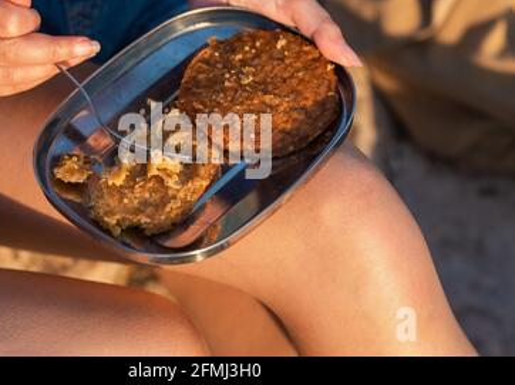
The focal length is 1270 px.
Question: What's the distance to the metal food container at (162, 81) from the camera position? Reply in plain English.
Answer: Roughly 0.707 meters from the viewpoint.

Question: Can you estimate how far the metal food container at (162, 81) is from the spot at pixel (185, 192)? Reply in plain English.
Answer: It comes to 0.081 meters.

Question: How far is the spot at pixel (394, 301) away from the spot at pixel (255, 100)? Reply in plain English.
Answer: Approximately 0.130 meters.

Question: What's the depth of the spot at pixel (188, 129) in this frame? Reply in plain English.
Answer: Looks like 0.673 meters.

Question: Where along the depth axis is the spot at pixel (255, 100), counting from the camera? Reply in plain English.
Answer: Roughly 0.680 meters.

